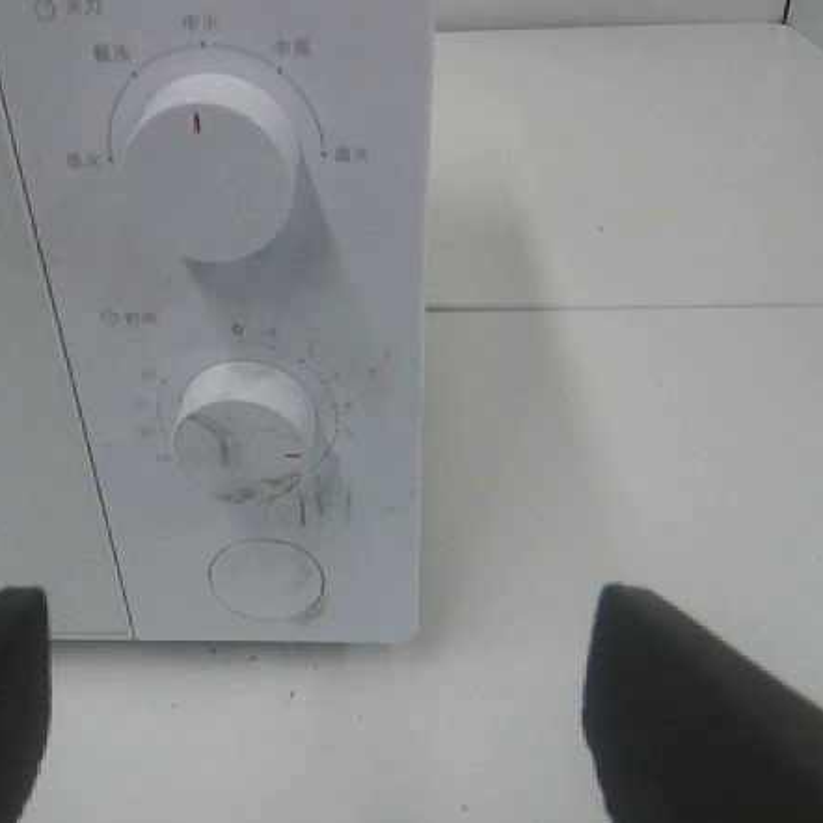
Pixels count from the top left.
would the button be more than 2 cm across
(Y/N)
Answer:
Y
